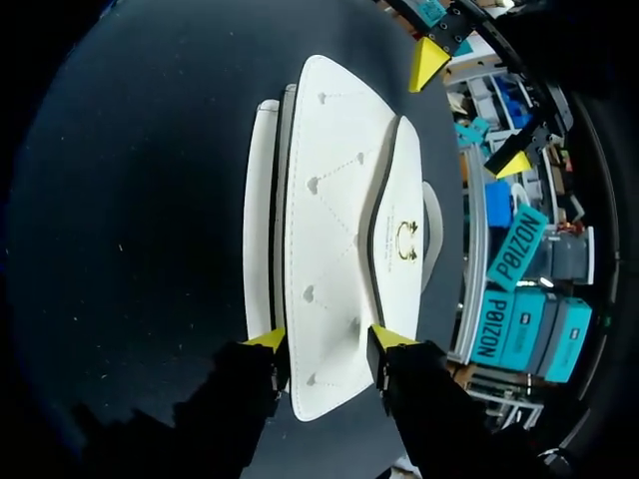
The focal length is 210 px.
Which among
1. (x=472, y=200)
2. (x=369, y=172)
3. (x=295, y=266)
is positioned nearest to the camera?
(x=295, y=266)

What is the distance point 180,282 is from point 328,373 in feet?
0.326

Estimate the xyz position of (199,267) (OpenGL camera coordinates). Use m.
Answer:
(-0.077, -0.012, -0.106)

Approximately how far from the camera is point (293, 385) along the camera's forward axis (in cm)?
8.5

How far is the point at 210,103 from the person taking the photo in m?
0.099

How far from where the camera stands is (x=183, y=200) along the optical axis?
3.86 inches

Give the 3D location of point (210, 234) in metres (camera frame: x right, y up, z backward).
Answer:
(-0.071, 0.008, -0.110)

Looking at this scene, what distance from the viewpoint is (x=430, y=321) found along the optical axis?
0.998ft

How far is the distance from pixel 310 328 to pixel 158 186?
0.115 metres

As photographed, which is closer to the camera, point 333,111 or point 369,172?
point 333,111

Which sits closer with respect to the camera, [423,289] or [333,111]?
[333,111]

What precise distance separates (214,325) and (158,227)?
6.8 cm

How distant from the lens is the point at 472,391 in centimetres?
165.9

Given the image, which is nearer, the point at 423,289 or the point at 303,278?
the point at 303,278

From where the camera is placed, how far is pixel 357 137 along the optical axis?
0.112 m

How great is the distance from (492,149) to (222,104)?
9.593ft

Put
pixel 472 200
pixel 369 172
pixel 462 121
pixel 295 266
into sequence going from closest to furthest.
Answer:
1. pixel 295 266
2. pixel 369 172
3. pixel 472 200
4. pixel 462 121

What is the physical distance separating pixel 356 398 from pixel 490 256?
85.7 cm

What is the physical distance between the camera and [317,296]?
9.7 centimetres

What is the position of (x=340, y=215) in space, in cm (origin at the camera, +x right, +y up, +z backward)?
(0.5, 1.6, -10.6)

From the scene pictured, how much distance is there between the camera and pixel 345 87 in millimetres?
101

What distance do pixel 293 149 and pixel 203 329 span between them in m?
0.114

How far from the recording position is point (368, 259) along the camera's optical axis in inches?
4.70
